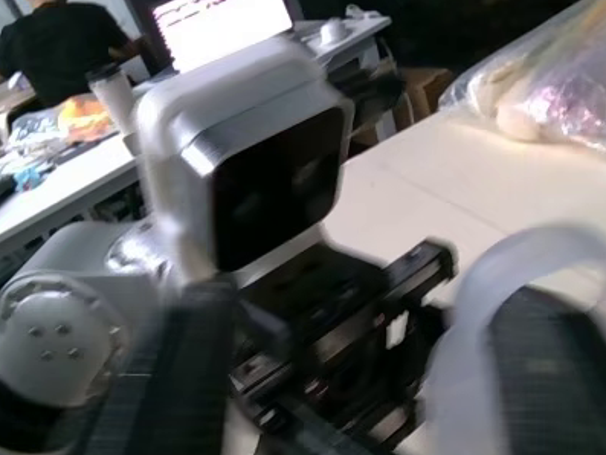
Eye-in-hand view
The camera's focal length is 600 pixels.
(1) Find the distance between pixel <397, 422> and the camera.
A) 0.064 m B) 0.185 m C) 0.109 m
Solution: B
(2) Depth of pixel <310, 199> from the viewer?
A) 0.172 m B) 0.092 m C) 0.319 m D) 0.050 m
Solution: A
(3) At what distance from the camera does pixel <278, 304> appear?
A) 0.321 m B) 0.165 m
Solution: B
